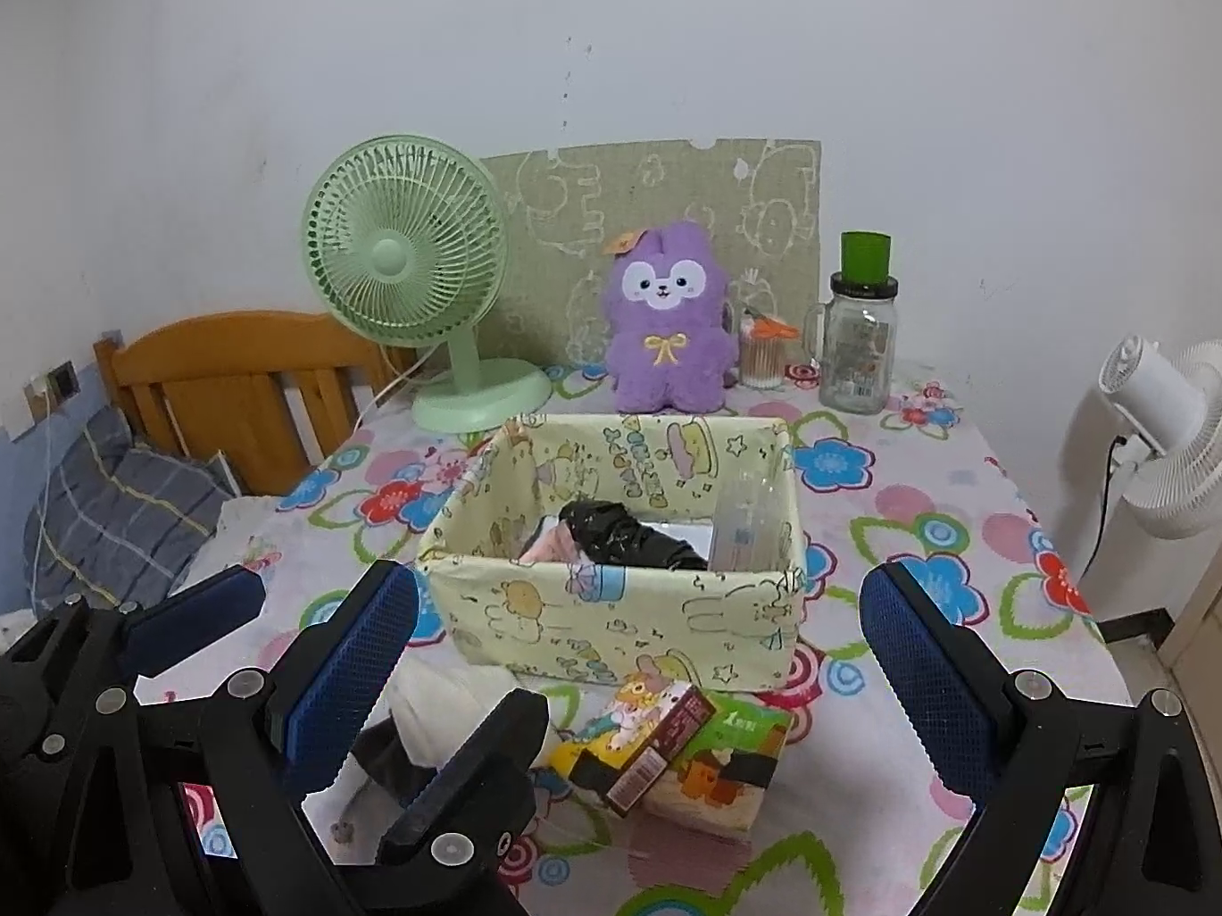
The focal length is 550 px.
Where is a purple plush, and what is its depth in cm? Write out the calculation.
Pixel: (664, 318)
Edges: (608, 320), (723, 316)
Size in the image = sqrt((723 - 608)^2 + (320 - 316)^2) = 115 px
True size ≈ 12.5 cm
Depth = focal length * true size / size in the image = 550 * 12.5 / 115 = 59.8 cm
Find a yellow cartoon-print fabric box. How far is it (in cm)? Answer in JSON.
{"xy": [615, 604], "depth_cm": 25.1}
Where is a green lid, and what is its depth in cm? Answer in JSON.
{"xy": [865, 259], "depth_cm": 49.3}
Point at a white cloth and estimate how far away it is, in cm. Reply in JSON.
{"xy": [444, 703], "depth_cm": 22.4}
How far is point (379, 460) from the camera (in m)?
0.543
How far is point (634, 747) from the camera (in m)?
0.213
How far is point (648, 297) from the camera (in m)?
0.580
